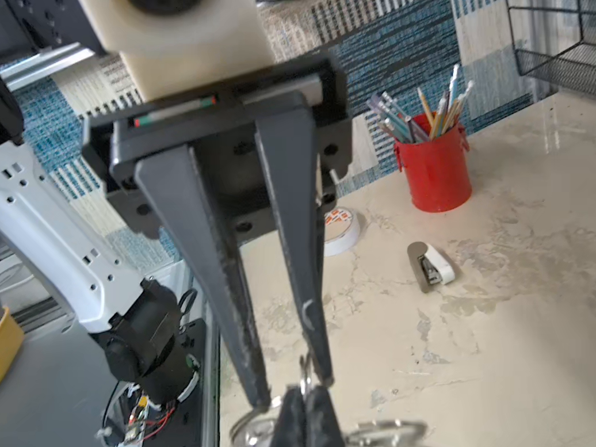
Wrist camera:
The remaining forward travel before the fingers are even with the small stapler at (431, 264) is 0.329 m.
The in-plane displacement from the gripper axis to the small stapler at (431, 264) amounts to 0.154 m to the right and 0.211 m down.
